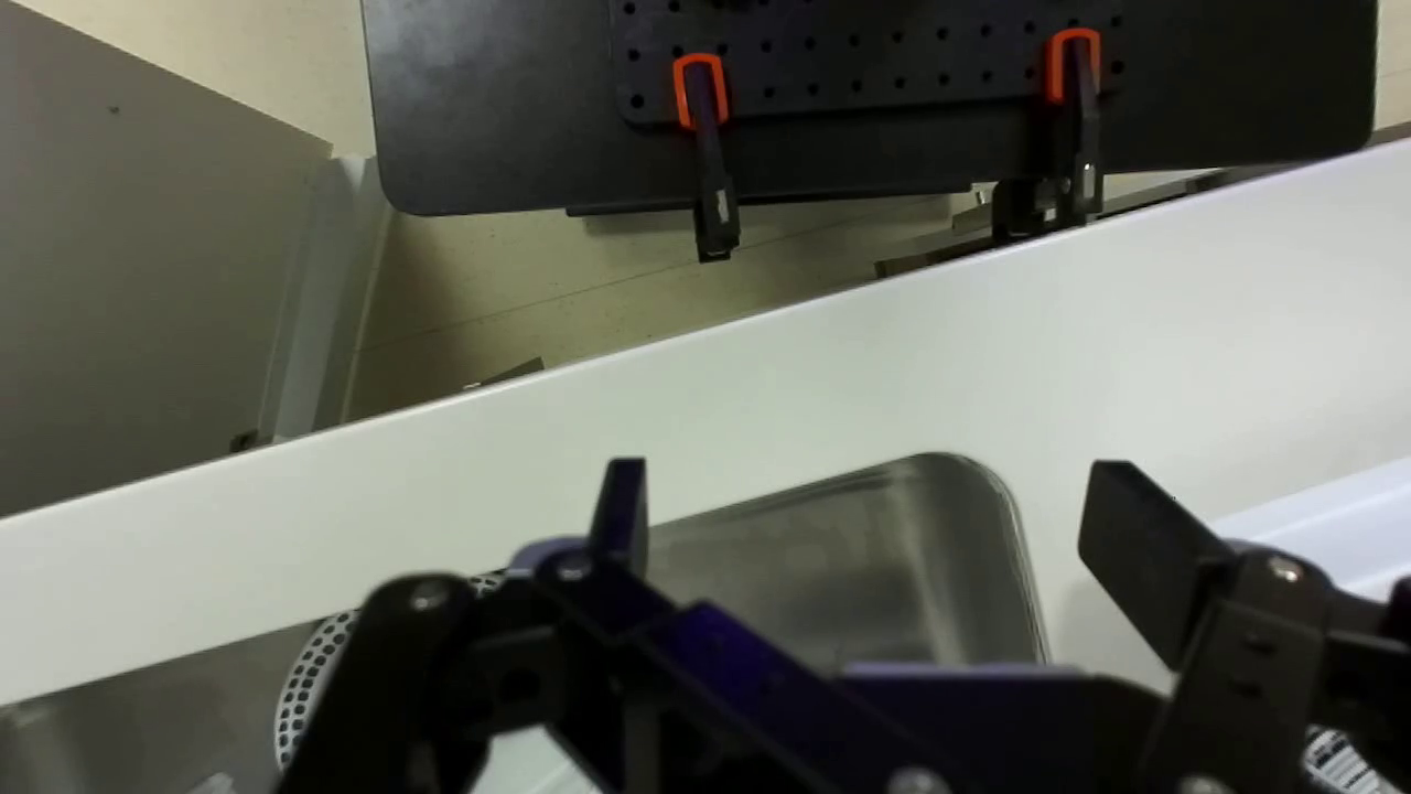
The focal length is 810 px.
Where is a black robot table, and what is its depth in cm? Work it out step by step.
Position in the image: (497, 145)
Edge pixels: (375, 131), (1370, 131)
Span in the image = 1370 − 375 = 995 px
Actual span ≈ 61.1 cm
Depth = focal length × actual span / span in the image = 810 × 61.1 / 995 = 49.7 cm
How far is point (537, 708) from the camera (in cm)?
11.5
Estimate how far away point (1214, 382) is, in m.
0.471
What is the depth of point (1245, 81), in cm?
49.6
